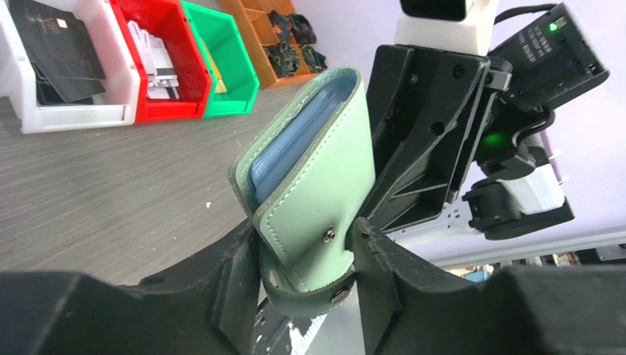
Length of the straight line joining the holder at [317, 170] and the black card at [55, 44]? Give it in cm. Roughly is fine.
About 43 cm
Length of the straight line joining the white bin at [66, 118] and the green bin at [232, 89]? Give it in cm. Roughly is fine.
About 32 cm
Length of the straight line joining the spot at pixel [331, 47] and the red bin at [166, 111]? Give it in cm. Roughly is fine.
About 58 cm
Length of the straight line joining the spot at pixel [165, 53] and the spot at pixel [261, 263]? Give it in cm. Roughly is fine.
About 50 cm
Length of the straight line joining the spot at pixel [23, 190] and the spot at pixel [331, 288]? Give it in cm. Roughly is fine.
About 39 cm
Length of the straight line joining the spot at pixel [144, 44] and the spot at pixel [596, 45]? Give it in cm. Roughly is fine.
About 88 cm
